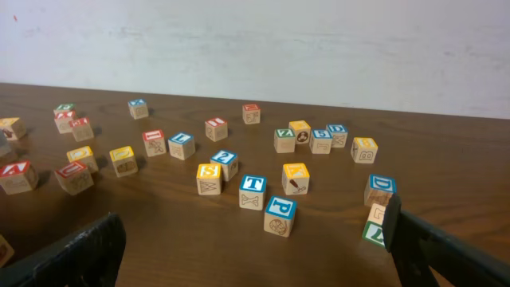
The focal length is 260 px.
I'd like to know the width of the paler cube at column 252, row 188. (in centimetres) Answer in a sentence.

The width across the paler cube at column 252, row 188 works out to 3.2 cm.

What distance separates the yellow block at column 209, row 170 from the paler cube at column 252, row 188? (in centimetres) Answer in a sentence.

In the real scene, the yellow block at column 209, row 170 and the paler cube at column 252, row 188 are separated by 6.8 cm, point to point.

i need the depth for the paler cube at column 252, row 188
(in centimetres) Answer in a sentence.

Seen from the camera, the paler cube at column 252, row 188 lies at a depth of 31.4 cm.

